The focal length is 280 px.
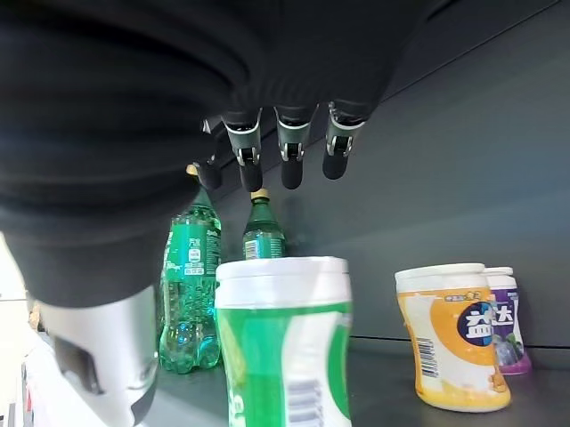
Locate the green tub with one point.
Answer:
(285, 342)

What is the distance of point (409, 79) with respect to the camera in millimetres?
354

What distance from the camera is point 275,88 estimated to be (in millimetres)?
64

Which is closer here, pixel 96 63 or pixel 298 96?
pixel 96 63

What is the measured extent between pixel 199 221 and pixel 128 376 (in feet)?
0.828

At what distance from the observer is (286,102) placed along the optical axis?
7.0 cm

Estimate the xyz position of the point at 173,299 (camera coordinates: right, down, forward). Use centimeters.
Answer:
(-10.1, 7.5, 29.5)

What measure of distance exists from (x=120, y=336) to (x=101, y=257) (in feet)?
0.077

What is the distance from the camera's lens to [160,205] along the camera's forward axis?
0.064 metres

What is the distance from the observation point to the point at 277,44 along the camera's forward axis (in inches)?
2.08

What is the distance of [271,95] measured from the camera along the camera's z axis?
6.6 centimetres

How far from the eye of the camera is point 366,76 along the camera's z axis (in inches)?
2.55

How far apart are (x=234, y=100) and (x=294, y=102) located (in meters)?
0.015

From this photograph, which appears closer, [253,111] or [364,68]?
[364,68]

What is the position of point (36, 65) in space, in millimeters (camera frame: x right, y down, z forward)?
(-34, -24, 41)

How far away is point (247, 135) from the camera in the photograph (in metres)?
0.163

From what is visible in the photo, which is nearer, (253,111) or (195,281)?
(253,111)

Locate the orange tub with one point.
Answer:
(454, 334)

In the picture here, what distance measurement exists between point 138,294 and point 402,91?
40.2 cm

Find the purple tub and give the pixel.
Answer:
(509, 321)
